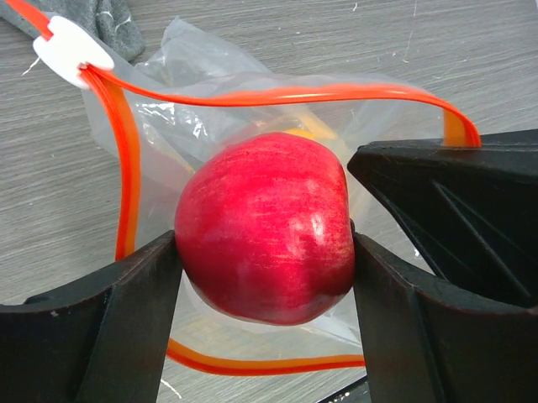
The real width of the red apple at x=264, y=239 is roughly 6.3 centimeters.
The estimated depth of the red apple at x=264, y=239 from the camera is 10.4 centimeters.
